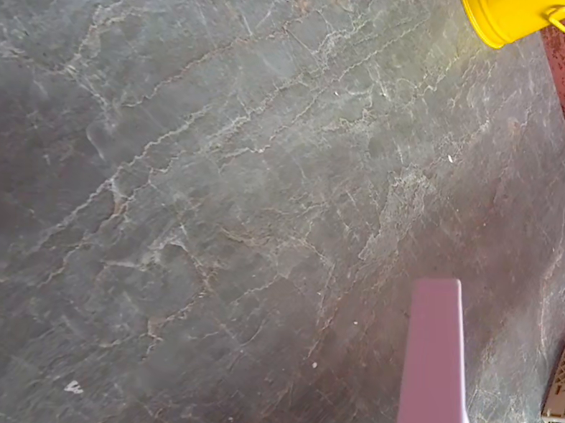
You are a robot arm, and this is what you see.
Seen from the camera, of the surface at (75, 401) and the surface at (380, 345) the further one is the surface at (380, 345).
Looking through the camera, the surface at (133, 189) is about twenty-four centimetres away.
As the crow flies, the surface at (75, 401) to the surface at (500, 383) is thirty-one centimetres.
